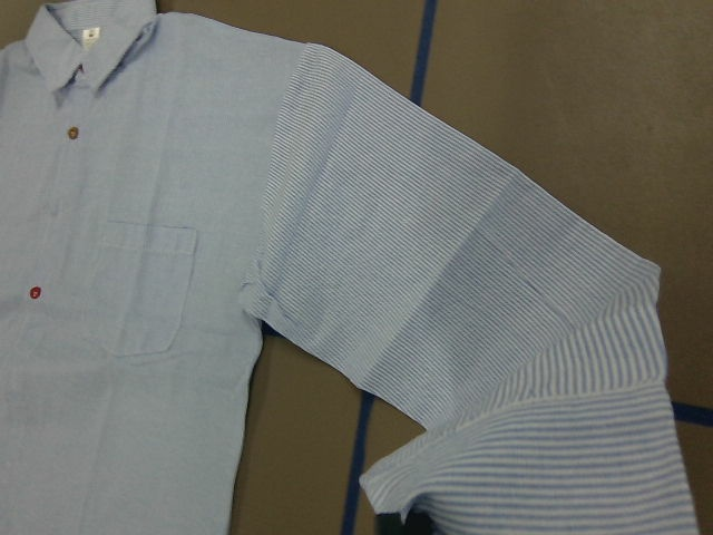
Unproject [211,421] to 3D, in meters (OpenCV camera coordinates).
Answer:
(-0.116, 0.124, 0.408)

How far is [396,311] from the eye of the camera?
36.1 cm

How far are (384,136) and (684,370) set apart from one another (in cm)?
24.6

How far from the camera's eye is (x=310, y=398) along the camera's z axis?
38.0cm

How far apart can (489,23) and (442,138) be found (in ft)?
0.288

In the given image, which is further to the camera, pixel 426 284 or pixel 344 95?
pixel 344 95

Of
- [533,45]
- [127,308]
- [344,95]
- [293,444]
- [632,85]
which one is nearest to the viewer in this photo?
[632,85]

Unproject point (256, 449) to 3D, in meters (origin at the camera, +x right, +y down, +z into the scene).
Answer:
(-0.077, 0.139, 0.391)

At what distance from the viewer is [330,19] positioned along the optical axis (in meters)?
0.422

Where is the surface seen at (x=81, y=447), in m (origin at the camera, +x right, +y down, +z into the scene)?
(-0.247, 0.163, 0.460)

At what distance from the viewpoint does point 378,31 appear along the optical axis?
402 mm

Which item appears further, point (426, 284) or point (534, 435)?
point (426, 284)

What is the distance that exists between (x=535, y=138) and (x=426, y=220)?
8.9 centimetres

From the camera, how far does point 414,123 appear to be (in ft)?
1.240

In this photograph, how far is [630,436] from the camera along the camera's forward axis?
0.185m

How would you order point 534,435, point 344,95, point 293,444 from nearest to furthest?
point 534,435 → point 293,444 → point 344,95

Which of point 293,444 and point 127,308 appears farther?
point 127,308

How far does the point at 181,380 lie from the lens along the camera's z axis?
0.424 metres

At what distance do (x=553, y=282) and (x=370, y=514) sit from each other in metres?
0.197

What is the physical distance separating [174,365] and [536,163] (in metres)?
0.320

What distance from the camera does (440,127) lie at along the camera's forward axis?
369 mm

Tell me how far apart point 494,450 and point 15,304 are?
523mm

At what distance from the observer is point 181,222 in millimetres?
449
